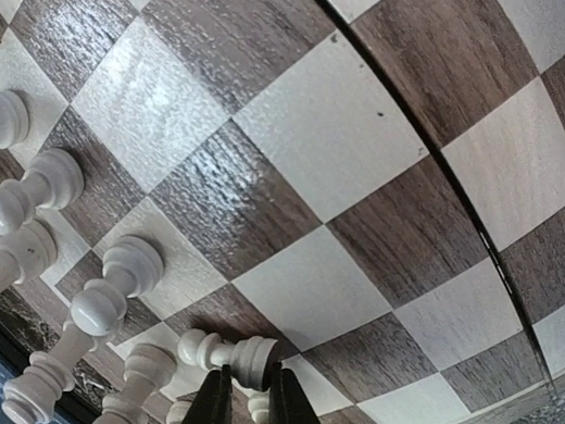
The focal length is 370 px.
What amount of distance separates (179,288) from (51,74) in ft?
0.218

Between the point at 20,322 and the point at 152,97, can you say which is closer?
the point at 152,97

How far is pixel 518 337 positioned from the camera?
89 millimetres

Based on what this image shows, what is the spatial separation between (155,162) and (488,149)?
0.074 metres

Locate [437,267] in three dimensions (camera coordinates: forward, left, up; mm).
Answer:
(83, -37, -13)

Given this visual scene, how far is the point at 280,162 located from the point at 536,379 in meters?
0.109

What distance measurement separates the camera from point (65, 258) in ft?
0.337

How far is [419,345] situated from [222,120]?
78 millimetres

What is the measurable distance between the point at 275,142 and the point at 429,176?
0.109 feet

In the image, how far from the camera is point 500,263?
0.080 m

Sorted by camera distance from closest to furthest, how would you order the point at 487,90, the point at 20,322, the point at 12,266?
the point at 487,90
the point at 12,266
the point at 20,322

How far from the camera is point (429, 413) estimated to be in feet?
0.355

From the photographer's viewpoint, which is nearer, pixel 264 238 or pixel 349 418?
pixel 264 238

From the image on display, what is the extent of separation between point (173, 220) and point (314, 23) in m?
0.056

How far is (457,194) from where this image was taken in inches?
2.94

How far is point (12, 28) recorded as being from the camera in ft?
0.233

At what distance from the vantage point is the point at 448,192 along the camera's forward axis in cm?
7.5

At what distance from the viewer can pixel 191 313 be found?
0.102 m

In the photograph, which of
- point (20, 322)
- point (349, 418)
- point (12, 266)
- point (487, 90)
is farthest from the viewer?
point (20, 322)

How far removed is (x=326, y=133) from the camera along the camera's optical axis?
7.3 cm

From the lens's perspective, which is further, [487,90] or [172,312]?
[172,312]

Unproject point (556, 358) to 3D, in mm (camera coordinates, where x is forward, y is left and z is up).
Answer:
(91, -88, -47)

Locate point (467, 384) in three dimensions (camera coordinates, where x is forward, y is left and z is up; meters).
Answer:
(0.100, -0.059, -0.054)
